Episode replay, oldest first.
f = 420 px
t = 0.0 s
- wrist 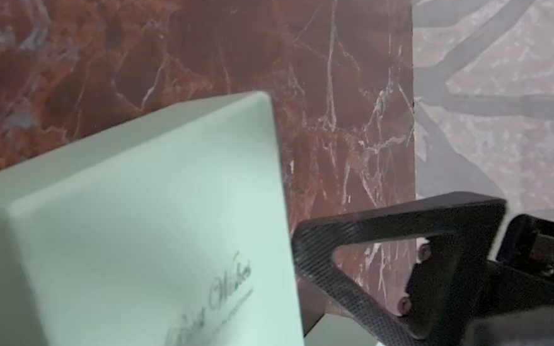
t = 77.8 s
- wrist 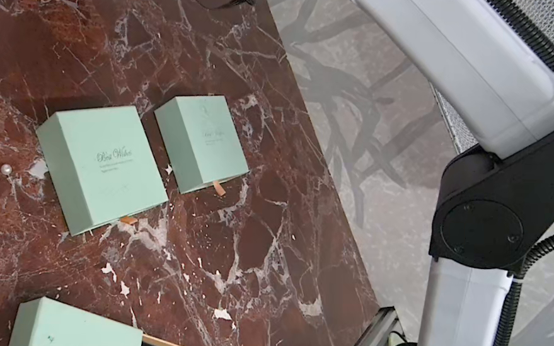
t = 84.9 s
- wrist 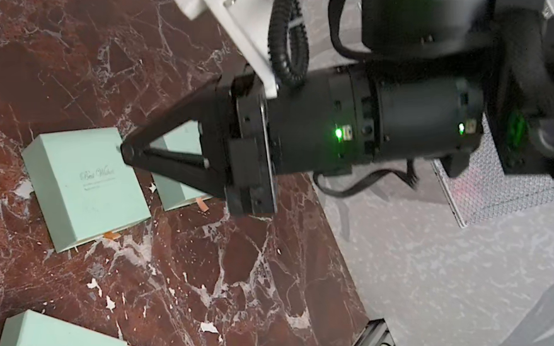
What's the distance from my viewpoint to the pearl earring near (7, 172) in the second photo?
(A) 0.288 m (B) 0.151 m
A
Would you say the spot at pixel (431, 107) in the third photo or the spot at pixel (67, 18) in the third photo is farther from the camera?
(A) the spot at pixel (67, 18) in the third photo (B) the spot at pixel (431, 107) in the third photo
A
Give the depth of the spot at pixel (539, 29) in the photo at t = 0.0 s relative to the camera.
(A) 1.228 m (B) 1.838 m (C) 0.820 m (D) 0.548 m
D
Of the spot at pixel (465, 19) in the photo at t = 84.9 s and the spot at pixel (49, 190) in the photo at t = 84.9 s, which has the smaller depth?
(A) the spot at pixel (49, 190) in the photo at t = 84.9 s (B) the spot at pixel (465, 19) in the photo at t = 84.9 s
B
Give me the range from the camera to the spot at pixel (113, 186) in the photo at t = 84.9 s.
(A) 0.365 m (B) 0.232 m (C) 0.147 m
A
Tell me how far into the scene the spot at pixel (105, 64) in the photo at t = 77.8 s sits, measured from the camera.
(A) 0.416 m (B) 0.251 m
A
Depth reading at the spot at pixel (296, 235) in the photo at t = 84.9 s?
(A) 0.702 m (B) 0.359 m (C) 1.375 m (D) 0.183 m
A
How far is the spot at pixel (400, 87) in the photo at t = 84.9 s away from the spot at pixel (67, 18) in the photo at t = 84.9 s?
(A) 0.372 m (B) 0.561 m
A
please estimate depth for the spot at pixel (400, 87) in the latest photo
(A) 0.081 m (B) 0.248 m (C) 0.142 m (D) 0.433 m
B
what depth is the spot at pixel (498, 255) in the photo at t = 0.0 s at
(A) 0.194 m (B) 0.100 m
A
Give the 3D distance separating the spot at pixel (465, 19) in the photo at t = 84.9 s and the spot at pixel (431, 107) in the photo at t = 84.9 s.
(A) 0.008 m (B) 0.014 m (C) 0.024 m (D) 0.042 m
D
